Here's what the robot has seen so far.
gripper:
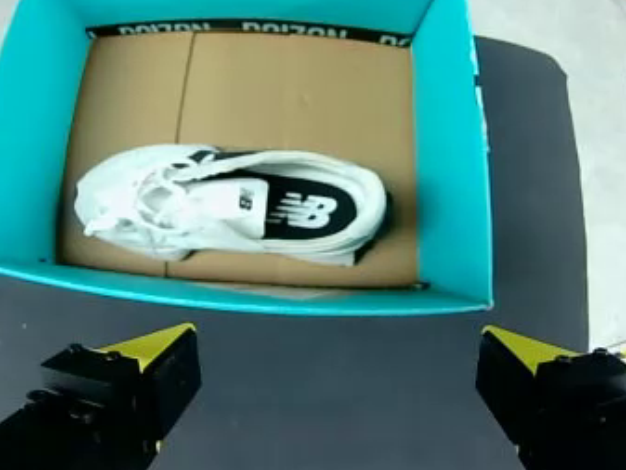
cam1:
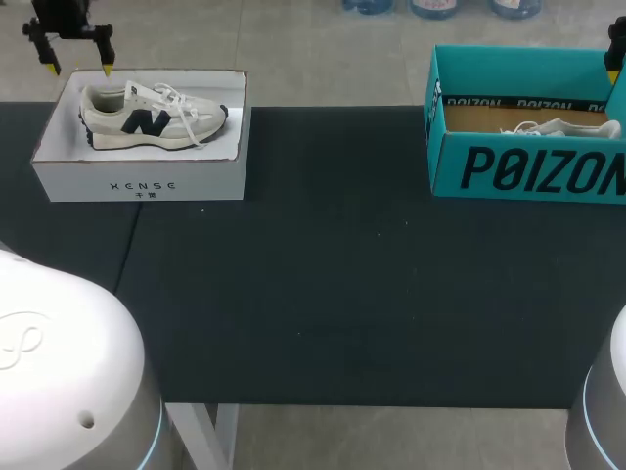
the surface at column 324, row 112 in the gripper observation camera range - 40 centimeters
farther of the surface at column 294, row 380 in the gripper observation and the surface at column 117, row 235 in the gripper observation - the surface at column 294, row 380 in the gripper observation
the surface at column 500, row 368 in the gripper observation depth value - 10 centimeters
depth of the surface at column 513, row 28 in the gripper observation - 125 centimeters
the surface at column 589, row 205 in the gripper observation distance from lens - 122 centimeters
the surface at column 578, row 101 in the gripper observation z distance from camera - 124 centimeters
